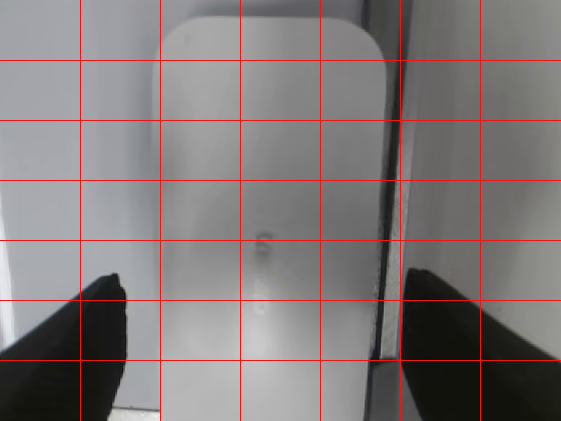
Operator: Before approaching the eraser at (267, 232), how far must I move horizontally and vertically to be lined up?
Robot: Correction is 0.2 cm to the right and 0.7 cm up.
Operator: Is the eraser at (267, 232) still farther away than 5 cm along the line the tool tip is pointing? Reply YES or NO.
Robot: NO
